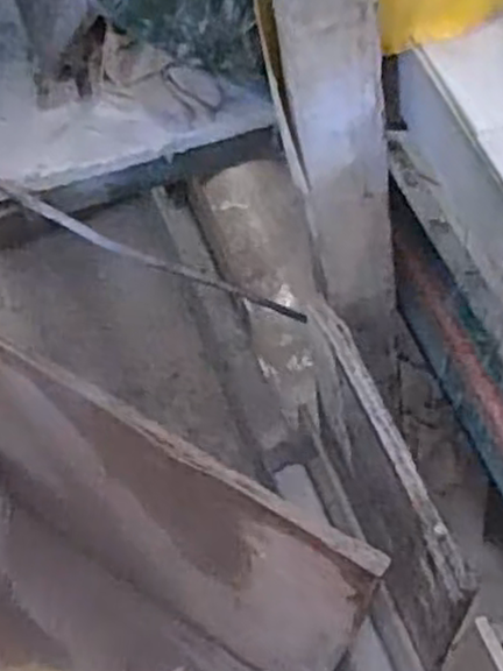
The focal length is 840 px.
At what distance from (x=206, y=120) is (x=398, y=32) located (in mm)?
165

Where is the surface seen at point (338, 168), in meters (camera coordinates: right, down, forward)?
(0.069, -0.132, 0.714)

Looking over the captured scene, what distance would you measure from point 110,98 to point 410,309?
364 millimetres

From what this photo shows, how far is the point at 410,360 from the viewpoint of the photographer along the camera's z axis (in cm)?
89.0

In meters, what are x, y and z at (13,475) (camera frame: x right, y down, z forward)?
(-0.333, 0.197, 1.136)

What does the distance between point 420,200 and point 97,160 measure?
33.4 centimetres

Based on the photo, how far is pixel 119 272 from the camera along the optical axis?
1467 millimetres

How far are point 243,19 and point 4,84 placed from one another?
0.857 ft

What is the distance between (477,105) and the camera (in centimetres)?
65.1

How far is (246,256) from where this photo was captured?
1.562 m

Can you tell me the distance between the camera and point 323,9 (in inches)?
24.58

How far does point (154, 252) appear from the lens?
134.0 centimetres

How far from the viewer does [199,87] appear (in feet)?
2.365

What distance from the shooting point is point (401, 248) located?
0.884 metres

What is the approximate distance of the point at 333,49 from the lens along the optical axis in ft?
2.115

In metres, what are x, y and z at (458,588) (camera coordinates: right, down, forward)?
(0.157, 0.194, 0.627)
